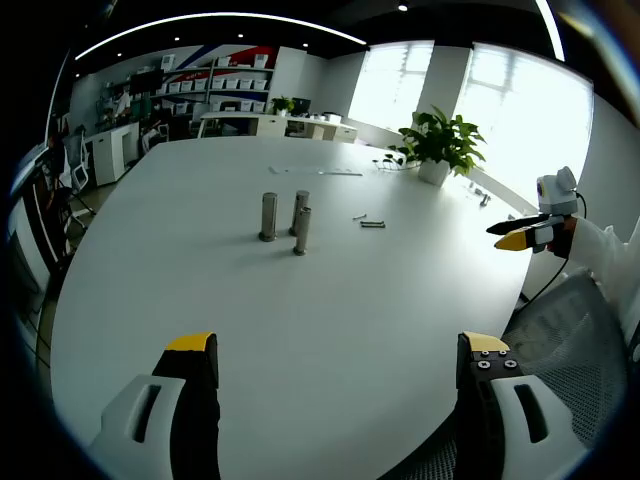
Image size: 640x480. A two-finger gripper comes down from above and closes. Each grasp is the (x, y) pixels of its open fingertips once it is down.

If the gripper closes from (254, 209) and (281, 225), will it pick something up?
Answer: Yes

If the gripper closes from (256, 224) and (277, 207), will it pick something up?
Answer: Yes

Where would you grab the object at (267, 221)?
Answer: [[254, 215], [283, 217]]

